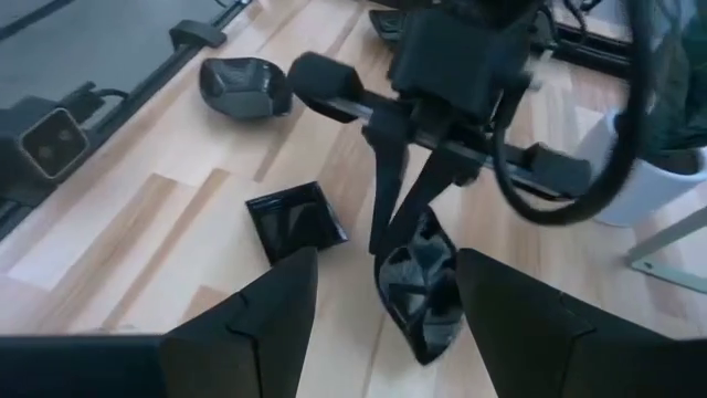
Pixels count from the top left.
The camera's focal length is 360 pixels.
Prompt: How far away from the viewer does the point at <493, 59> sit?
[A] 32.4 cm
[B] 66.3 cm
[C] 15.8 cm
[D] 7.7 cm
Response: [C] 15.8 cm

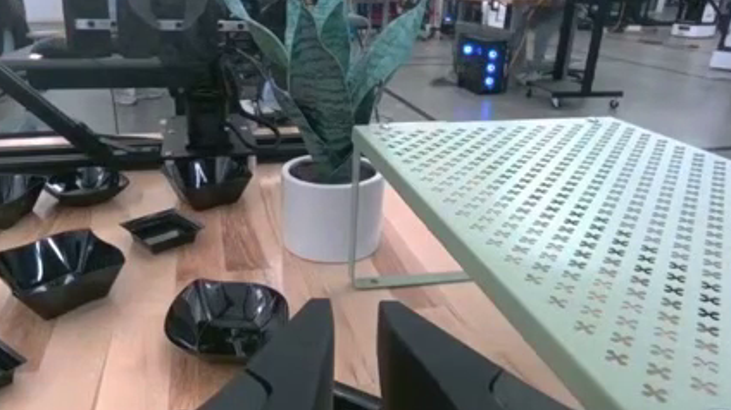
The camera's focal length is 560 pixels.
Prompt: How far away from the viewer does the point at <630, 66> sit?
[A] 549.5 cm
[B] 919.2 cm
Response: [A] 549.5 cm

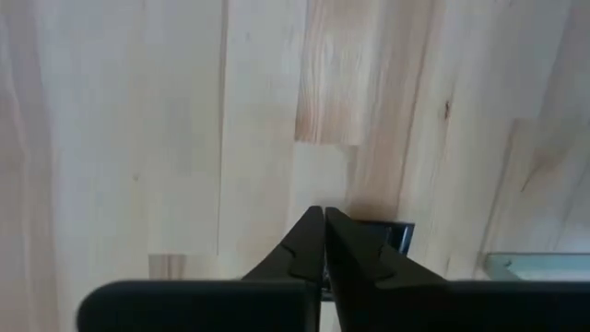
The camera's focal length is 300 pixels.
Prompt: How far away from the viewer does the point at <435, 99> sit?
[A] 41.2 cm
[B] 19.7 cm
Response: [B] 19.7 cm

